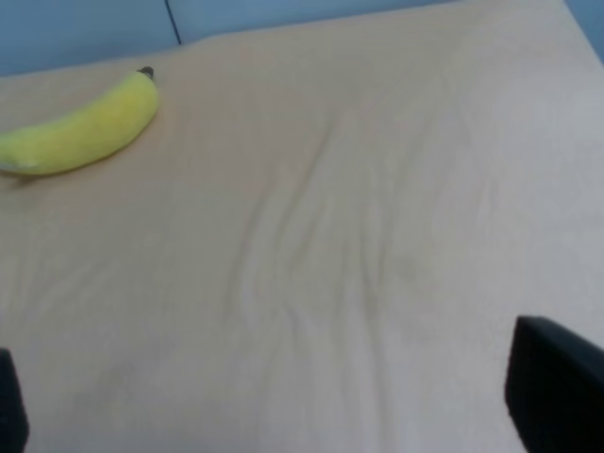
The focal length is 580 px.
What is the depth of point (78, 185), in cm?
53.0
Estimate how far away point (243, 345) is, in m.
0.413
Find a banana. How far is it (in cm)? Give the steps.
Location: (79, 132)
Edge pixels: (73, 112), (95, 161)
Size in pixels = √((95 - 73)² + (161 - 112)²) = 54 px
True size ≈ 4.6 cm
Depth = focal length × true size / size in pixels = 580 × 4.6 / 54 = 49.4 cm
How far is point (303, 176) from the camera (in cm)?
50.2
